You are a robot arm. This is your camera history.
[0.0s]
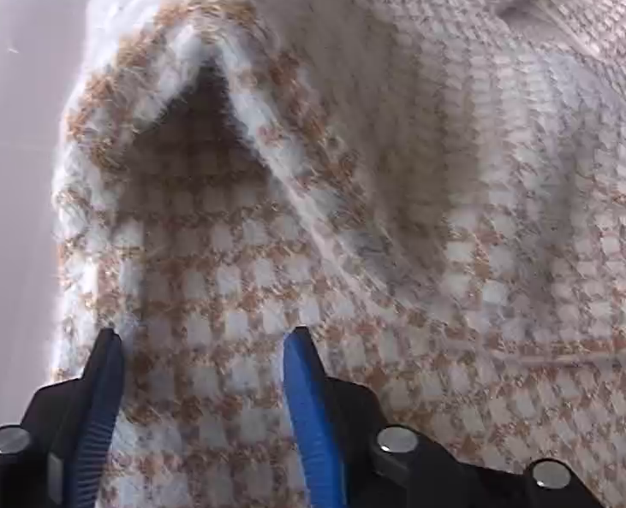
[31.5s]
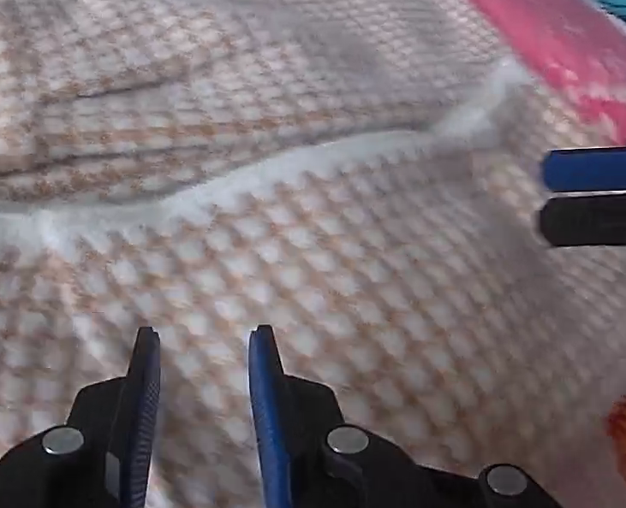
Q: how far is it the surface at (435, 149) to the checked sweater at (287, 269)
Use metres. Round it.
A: 0.11 meters.
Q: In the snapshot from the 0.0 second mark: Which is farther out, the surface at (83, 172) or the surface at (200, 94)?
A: The surface at (200, 94).
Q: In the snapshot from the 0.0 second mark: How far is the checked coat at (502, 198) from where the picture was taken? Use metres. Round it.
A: 0.17 meters.
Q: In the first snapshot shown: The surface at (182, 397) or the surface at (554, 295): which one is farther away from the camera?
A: The surface at (554, 295).
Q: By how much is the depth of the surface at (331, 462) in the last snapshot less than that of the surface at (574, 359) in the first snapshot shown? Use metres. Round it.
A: 0.08 meters.
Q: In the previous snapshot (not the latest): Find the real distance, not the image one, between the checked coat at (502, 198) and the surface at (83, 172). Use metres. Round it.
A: 0.13 meters.
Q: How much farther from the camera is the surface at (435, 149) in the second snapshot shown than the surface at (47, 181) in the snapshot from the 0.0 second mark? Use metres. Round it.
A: 0.10 meters.
